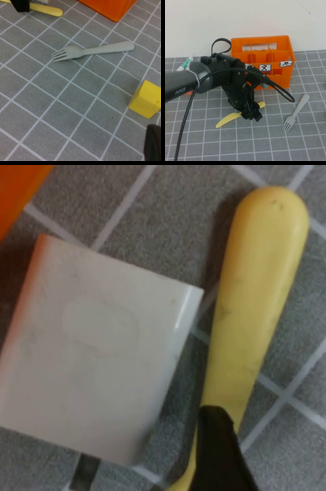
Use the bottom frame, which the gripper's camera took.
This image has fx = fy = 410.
Prompt: Could you tell me how far apart the knife at (x=251, y=301) and the white charger block at (x=94, y=348) really are?
A) 4.9 cm
B) 1.1 cm
C) 2.3 cm
D) 10.6 cm
Response: A) 4.9 cm

Prompt: Can you estimate how wide the white charger block at (x=94, y=348) actually is?
A) 2.0 cm
B) 4.3 cm
C) 6.4 cm
D) 2.9 cm
Response: B) 4.3 cm

